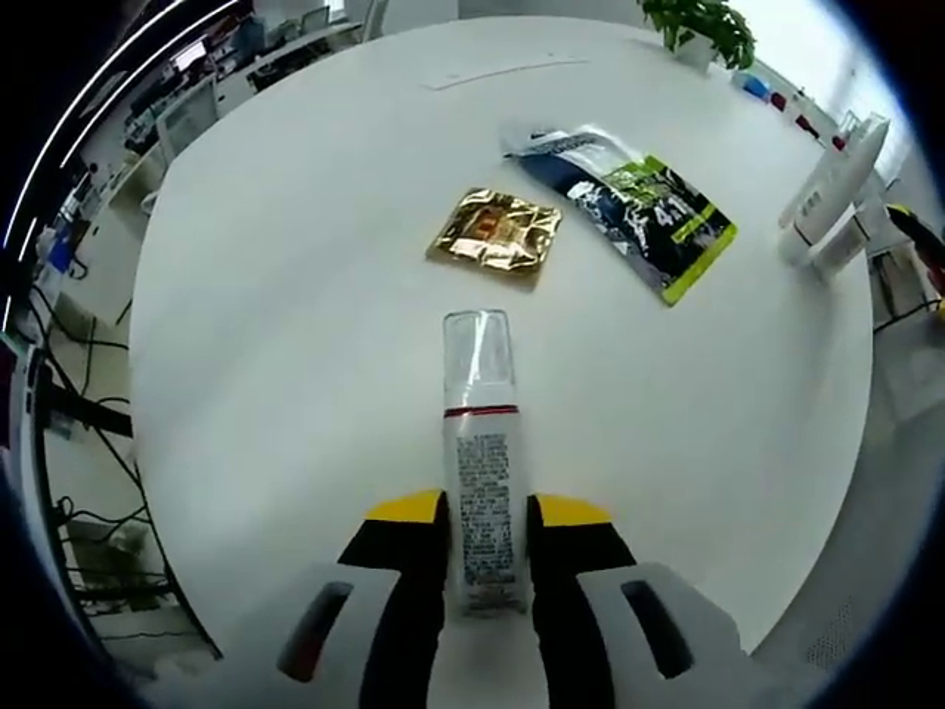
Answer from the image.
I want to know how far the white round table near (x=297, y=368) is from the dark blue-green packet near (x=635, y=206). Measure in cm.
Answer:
about 23.4 cm
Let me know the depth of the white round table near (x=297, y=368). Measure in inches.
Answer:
about 6.0 in
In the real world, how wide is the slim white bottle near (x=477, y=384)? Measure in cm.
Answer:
about 2.9 cm
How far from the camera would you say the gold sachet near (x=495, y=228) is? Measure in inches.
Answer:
about 6.8 in
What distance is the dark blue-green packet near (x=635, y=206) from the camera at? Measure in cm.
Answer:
about 17.6 cm
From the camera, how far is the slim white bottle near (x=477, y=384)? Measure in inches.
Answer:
about 4.5 in
